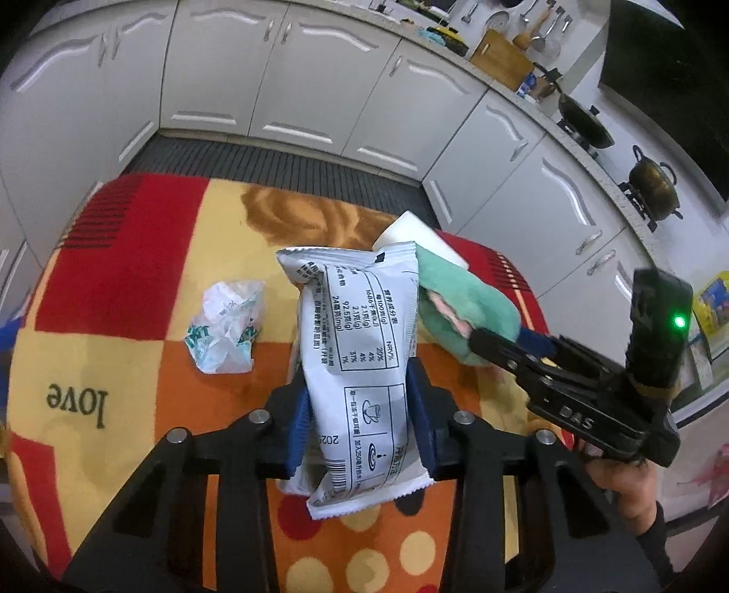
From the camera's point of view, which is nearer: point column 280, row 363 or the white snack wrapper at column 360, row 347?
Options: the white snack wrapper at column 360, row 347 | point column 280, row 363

the white snack wrapper at column 360, row 347

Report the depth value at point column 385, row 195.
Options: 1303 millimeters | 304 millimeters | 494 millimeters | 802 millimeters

1303 millimeters

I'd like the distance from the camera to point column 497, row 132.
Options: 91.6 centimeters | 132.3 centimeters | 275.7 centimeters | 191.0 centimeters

91.6 centimeters

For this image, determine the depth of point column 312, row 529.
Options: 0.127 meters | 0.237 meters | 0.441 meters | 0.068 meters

0.127 meters

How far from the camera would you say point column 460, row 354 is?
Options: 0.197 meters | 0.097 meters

0.197 meters

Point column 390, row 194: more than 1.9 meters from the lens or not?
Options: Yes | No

No

